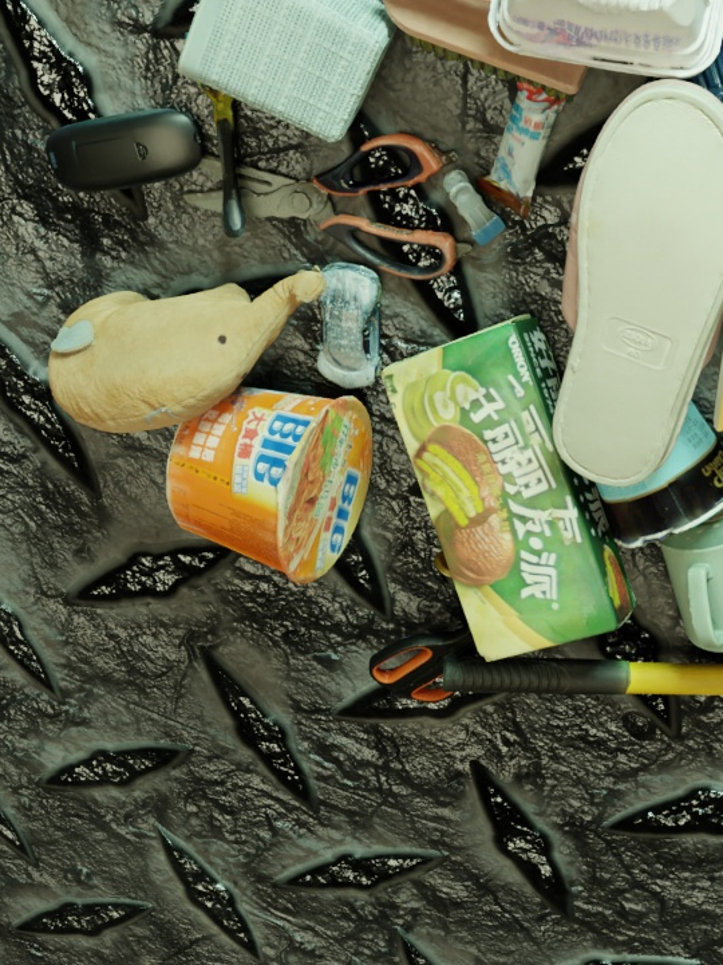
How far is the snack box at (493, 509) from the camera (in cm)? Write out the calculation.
Edges: (454, 339), (556, 645)
Physical size across the line of sight ~ 24.2 cm
Apparent size = sqrt((556 - 454)**2 + (645 - 339)**2) = 323 px
Focal length ~ 1230 px
Distance from the camera = focal length * physical size / apparent size = 1230 * 24.2 / 323 = 92.2 cm
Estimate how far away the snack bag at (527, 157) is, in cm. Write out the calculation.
Edges: (541, 85), (501, 205)
Physical size across the line of sight ~ 8.5 cm
Apparent size = sqrt((541 - 501)**2 + (205 - 85)**2) = 126 px
Distance from the camera = focal length * physical size / apparent size = 1230 * 8.5 / 126 = 83.0 cm
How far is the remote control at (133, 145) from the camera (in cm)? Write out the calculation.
Edges: (50, 163), (199, 135)
Physical size across the line of sight ~ 11.2 cm
Apparent size = sqrt((199 - 50)**2 + (163 - 135)**2) = 152 px
Distance from the camera = focal length * physical size / apparent size = 1230 * 11.2 / 152 = 90.6 cm
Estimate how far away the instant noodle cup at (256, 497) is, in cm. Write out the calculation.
Edges: (165, 481), (369, 481)
Physical size across the line of sight ~ 16.0 cm
Apparent size = 369 - 165 = 204 px
Distance from the camera = focal length * physical size / apparent size = 1230 * 16.0 / 204 = 96.5 cm
